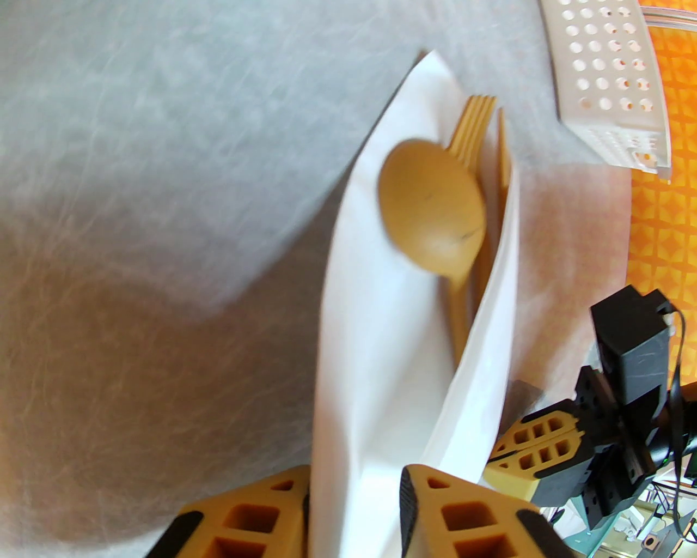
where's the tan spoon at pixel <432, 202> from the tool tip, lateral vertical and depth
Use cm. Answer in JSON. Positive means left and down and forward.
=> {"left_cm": -3.1, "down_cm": -5.8, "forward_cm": 4.3}
